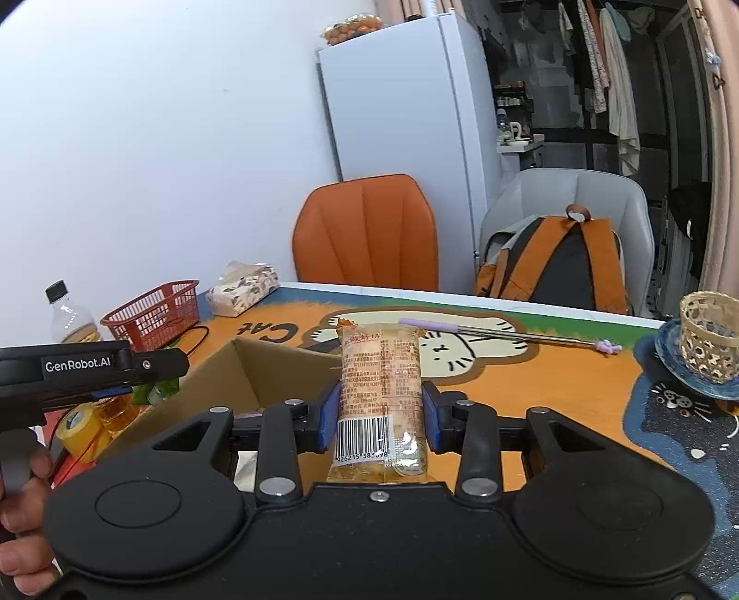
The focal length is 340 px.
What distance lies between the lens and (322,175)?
3.891 feet

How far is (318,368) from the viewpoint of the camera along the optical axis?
29.6cm

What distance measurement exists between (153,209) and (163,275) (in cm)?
17.0

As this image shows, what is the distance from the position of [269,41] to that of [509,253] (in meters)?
1.020

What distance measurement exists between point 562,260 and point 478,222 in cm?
45.2

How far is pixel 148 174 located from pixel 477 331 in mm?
811

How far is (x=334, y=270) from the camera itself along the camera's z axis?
3.769 ft

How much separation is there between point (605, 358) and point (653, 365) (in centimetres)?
6.7

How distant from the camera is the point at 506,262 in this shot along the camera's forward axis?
2.458 ft

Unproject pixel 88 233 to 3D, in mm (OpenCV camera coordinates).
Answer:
(-650, -159, 556)

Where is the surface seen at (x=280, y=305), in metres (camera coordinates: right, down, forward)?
(-0.193, 0.002, 0.658)

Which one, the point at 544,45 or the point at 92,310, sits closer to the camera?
the point at 92,310

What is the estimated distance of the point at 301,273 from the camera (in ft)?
3.714

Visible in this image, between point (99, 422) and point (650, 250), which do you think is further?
point (650, 250)

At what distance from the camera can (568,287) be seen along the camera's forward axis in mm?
636

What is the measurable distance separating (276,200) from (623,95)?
2243 mm

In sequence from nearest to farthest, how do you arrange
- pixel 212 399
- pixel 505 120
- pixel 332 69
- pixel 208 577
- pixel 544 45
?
1. pixel 208 577
2. pixel 212 399
3. pixel 332 69
4. pixel 505 120
5. pixel 544 45

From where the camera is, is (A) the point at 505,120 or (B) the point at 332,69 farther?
(A) the point at 505,120

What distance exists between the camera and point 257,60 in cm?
84.8

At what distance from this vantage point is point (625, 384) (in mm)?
306

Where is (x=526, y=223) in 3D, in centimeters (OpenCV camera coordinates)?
(36.9, -20.4, 79.6)

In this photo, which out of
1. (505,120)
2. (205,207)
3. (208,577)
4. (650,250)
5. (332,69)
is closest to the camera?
(208,577)

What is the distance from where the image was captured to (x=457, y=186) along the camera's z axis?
105.3cm
